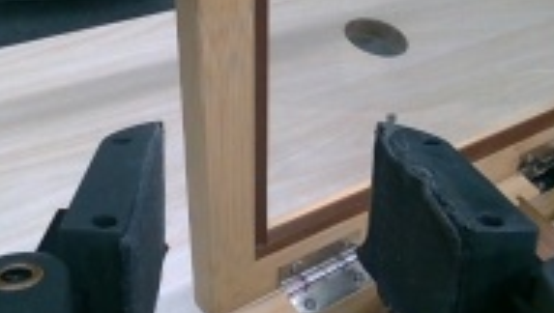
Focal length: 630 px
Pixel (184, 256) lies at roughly 31.3cm from the camera.
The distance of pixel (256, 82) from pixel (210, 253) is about 5.7cm.
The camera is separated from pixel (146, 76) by 40.4cm.
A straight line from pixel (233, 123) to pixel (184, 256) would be 14.8cm long.
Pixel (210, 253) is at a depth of 20.0cm.
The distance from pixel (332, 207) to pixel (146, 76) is 21.3cm.
